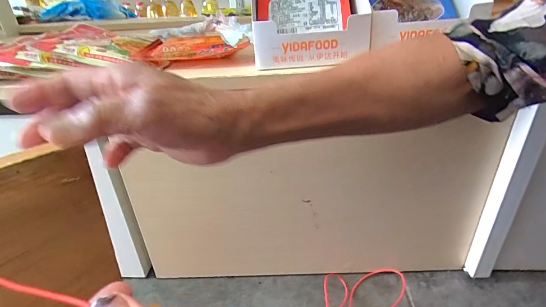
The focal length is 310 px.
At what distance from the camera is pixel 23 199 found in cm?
17.5

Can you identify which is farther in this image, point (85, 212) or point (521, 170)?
point (521, 170)

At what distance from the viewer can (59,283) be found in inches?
7.67

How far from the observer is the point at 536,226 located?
483 mm

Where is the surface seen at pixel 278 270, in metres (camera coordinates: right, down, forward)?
(0.008, 0.182, 0.486)

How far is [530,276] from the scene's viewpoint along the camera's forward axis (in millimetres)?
466

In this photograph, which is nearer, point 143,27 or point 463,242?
point 463,242

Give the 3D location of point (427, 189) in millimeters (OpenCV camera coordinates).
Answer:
(209, 49, 423)

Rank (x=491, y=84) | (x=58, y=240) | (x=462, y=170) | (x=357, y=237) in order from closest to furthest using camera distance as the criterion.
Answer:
1. (x=58, y=240)
2. (x=491, y=84)
3. (x=462, y=170)
4. (x=357, y=237)

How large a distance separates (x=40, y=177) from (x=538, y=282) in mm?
619

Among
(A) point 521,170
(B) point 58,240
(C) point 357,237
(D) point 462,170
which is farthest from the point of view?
(C) point 357,237

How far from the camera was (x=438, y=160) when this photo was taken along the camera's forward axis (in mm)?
403

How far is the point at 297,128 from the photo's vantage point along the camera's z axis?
224 millimetres

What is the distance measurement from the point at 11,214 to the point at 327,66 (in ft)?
0.944

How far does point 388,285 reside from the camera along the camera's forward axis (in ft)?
1.534

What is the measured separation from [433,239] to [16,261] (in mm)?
473

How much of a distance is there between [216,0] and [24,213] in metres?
1.892

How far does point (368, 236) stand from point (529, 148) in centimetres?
22.1

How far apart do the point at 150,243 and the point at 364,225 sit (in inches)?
12.41

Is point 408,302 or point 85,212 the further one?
point 408,302

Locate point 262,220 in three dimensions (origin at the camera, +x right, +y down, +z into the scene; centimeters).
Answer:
(-1.4, 9.4, 43.8)

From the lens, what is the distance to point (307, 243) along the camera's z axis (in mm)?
455

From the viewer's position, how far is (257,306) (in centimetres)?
45.0
